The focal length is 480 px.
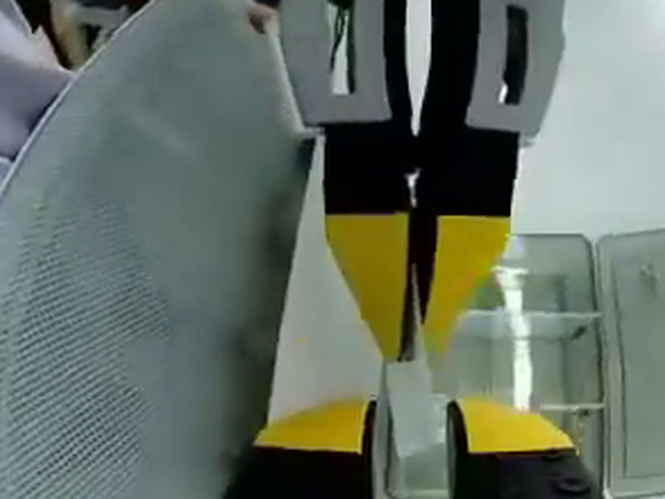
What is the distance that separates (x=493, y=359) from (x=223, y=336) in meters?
0.171

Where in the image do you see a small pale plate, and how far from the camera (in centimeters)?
[411,402], 13.0 centimeters

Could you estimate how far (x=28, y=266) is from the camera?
204mm

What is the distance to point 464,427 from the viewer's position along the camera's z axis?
94mm

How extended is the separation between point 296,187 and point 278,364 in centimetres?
14.7

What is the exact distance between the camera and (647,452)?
20.7cm

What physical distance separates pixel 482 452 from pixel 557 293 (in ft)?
0.738

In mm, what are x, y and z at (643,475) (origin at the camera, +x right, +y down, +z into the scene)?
(164, 133, 202)

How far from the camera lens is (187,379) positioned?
0.275 m

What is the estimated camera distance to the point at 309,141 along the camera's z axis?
399 millimetres

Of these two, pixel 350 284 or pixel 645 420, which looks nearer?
pixel 350 284

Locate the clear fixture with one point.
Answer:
[529,350]

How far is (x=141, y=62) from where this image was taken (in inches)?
10.51

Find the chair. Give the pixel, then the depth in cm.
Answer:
(110, 336), 23.4 cm

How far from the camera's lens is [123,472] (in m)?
0.212

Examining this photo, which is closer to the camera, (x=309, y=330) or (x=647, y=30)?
(x=309, y=330)

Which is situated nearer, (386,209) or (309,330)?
(386,209)

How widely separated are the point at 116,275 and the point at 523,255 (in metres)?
0.249

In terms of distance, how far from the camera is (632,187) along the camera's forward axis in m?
0.328

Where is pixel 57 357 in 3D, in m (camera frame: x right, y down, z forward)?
(-0.134, 0.056, 0.202)
